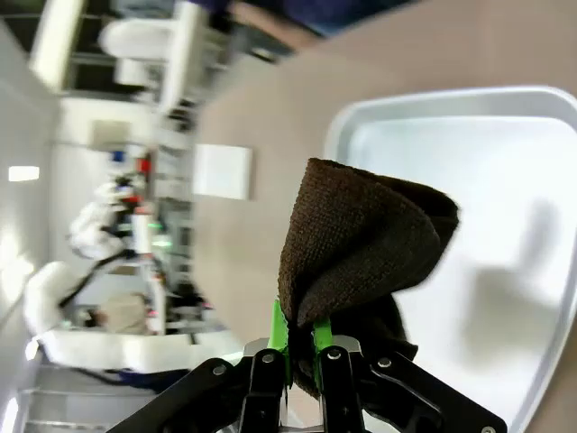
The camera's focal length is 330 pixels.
Seen from the camera, of the spot at (41, 332) and the spot at (235, 30) the further one is the spot at (235, 30).
Depth-wise, of the cloth @ (361, 238) and the spot at (206, 356), the nearer is the cloth @ (361, 238).
A straight line from the spot at (41, 332) to the cloth @ (361, 238) would be 1.001 m long.
The z-distance from the camera to the spot at (200, 308) is 2.501 m.
